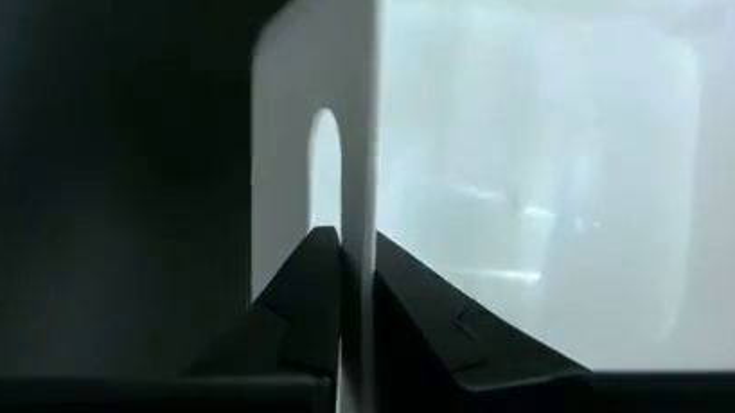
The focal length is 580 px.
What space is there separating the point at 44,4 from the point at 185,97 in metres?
0.072

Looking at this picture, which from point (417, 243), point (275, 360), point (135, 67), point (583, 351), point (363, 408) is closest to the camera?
point (275, 360)

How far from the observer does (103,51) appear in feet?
0.805

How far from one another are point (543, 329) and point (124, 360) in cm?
18.7

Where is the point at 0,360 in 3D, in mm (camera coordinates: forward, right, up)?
(245, -159, -67)

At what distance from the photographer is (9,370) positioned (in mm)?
248

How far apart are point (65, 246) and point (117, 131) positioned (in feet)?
0.184

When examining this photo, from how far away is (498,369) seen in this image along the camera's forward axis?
0.064 m

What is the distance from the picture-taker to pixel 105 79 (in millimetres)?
248

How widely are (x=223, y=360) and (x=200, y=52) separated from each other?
233mm

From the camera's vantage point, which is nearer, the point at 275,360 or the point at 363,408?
the point at 275,360

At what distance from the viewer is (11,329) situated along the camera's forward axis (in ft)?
0.805

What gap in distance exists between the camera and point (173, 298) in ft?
0.926

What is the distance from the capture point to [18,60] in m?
0.228

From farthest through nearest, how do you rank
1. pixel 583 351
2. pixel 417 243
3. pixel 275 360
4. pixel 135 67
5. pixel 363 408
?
pixel 135 67
pixel 583 351
pixel 417 243
pixel 363 408
pixel 275 360

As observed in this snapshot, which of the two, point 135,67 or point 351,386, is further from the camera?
point 135,67

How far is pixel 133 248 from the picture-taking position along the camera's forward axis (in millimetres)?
268

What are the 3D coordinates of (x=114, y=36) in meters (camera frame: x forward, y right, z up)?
(0.247, -0.112, 0.075)

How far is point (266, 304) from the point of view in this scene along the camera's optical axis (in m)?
0.075

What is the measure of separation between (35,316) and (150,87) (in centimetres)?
11.4

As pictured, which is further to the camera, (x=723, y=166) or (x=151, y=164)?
(x=151, y=164)

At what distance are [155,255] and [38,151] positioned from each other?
2.79 inches

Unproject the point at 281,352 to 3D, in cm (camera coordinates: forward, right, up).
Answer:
(6.4, -0.9, -1.6)
